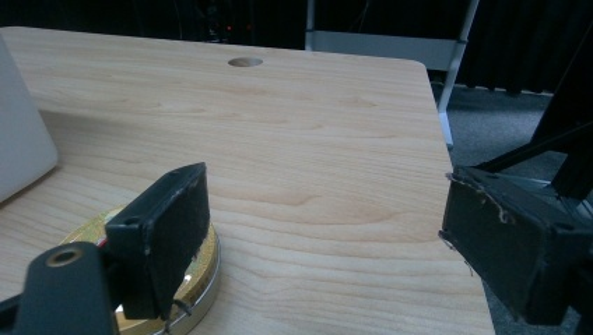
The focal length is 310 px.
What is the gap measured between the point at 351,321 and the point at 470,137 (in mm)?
1626

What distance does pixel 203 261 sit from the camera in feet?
0.419

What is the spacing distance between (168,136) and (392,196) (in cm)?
18.9

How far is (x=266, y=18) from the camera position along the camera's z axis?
1827 mm

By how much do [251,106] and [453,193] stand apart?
250 millimetres

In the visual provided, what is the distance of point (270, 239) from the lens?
0.170 m

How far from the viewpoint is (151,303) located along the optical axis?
0.066 metres

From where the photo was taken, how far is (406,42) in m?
1.367

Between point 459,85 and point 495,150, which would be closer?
point 495,150

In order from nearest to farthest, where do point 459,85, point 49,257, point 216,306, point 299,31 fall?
1. point 49,257
2. point 216,306
3. point 299,31
4. point 459,85

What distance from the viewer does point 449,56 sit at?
1366mm

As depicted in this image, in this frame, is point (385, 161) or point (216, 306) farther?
point (385, 161)

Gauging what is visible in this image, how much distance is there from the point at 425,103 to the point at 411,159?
4.66 inches

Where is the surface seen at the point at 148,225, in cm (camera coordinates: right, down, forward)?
(-3.0, 1.2, 6.3)

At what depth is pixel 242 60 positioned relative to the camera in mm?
442

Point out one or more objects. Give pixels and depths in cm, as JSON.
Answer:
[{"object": "wooden bench", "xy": [315, 140], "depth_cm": 25.9}]

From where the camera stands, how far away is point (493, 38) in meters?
1.834

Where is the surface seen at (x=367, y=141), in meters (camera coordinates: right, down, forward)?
(0.060, -0.022, 0.258)
